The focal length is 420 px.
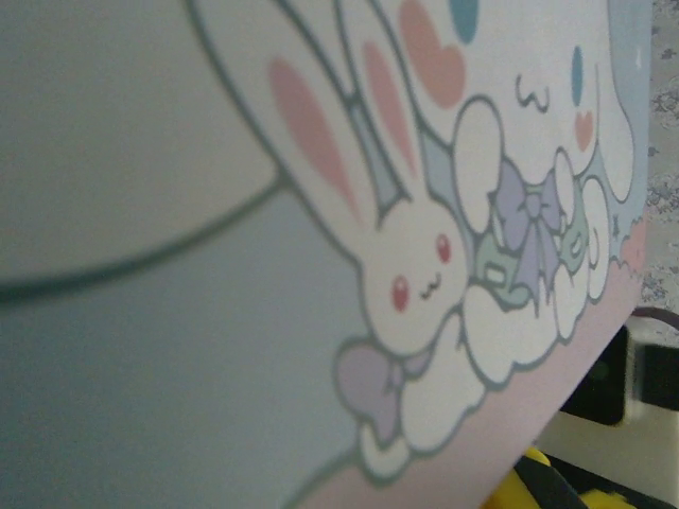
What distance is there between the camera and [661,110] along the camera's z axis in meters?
0.504

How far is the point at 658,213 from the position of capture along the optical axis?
1.683 ft
